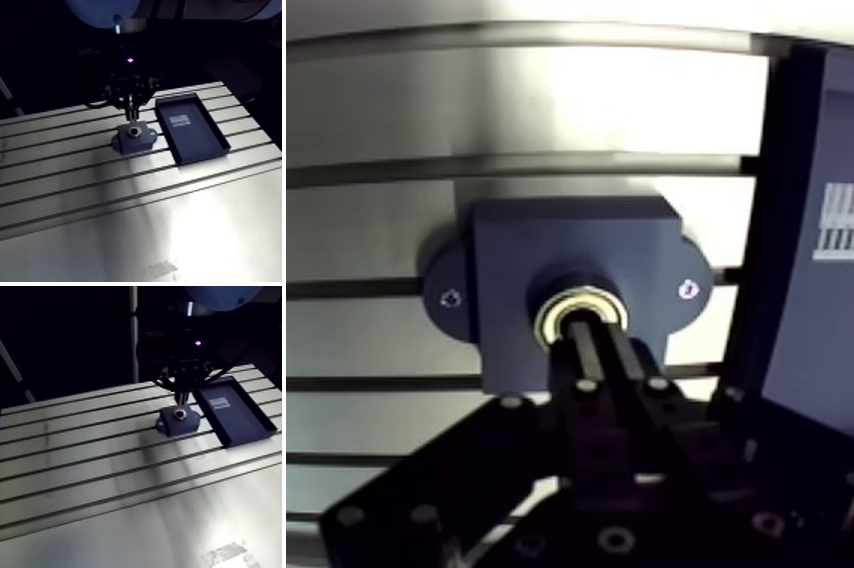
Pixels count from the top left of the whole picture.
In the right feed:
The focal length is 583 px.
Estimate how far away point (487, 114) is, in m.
0.205
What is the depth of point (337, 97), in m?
0.201
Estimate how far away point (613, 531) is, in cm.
8.2
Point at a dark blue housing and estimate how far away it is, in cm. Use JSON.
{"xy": [507, 249], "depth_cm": 20.4}
